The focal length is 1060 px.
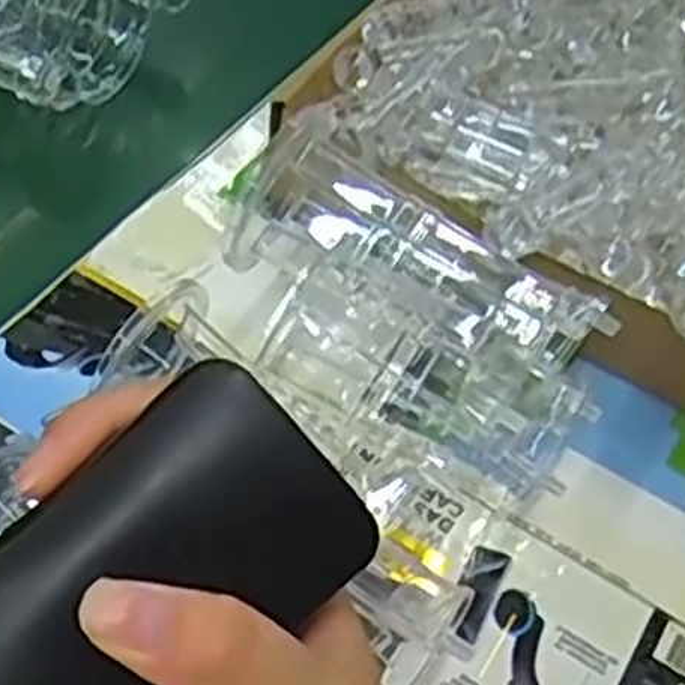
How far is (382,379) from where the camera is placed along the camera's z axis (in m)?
0.45

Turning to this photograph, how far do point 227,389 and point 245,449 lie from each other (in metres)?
0.01

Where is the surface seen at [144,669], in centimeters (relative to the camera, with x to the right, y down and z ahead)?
(-3.8, 6.3, 19.7)

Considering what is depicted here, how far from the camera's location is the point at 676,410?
50.3 centimetres

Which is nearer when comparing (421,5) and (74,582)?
(74,582)

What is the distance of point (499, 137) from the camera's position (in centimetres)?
51.6

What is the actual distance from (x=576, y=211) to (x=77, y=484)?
13.85 inches

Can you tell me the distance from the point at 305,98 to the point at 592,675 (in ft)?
0.97

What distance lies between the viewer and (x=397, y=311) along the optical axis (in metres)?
0.44

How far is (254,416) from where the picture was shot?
210 millimetres

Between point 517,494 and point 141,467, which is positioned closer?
point 141,467

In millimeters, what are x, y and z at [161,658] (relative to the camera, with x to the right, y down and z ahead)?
(-34, 60, 194)

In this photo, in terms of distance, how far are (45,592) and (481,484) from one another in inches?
10.90

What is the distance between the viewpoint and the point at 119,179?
0.64 m

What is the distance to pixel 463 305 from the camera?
1.403 feet

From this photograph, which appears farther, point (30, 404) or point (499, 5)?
point (499, 5)

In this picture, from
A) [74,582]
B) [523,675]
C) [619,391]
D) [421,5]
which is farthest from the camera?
[421,5]

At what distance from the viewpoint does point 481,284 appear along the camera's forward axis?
424 millimetres

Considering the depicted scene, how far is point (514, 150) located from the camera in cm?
50.7

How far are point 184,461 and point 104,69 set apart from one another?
419 mm

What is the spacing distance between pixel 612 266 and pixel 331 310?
134 millimetres

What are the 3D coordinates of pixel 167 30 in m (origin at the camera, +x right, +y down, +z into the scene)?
(-0.208, -0.365, 1.277)

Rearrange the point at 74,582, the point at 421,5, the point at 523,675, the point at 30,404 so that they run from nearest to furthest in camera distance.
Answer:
the point at 74,582 < the point at 523,675 < the point at 30,404 < the point at 421,5
